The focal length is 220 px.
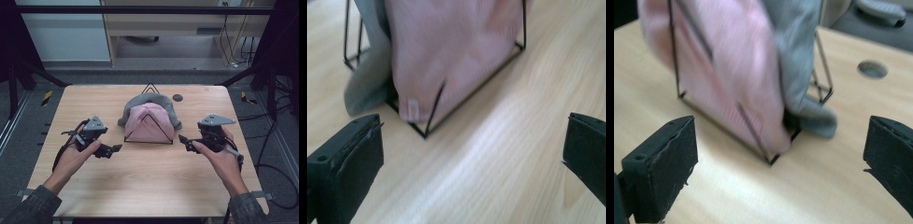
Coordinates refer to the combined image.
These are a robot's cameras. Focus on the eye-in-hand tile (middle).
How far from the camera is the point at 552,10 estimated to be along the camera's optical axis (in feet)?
1.177

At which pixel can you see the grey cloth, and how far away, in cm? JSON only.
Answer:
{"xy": [368, 82], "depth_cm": 20.4}

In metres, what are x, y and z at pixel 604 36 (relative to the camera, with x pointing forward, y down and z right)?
(0.326, -0.113, 0.220)

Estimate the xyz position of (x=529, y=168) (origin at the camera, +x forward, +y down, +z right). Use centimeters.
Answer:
(21.6, 5.6, 7.2)

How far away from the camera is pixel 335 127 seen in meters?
0.233

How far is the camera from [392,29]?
0.156 metres

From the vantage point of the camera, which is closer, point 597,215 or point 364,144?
point 364,144

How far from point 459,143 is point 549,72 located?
0.515 ft

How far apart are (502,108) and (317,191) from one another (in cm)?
21.6

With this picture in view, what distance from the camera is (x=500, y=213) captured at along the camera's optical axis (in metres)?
0.194

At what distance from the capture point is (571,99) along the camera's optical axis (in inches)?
10.36

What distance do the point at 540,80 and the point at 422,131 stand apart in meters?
0.161

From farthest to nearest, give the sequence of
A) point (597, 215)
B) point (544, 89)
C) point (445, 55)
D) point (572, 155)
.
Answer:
point (544, 89) > point (597, 215) > point (445, 55) > point (572, 155)

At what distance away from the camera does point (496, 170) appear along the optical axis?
0.214 meters

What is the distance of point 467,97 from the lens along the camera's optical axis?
0.259 m

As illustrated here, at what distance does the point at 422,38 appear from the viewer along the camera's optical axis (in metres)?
0.151

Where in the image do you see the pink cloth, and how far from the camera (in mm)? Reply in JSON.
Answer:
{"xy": [453, 47], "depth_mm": 155}

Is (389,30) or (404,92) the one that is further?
(404,92)
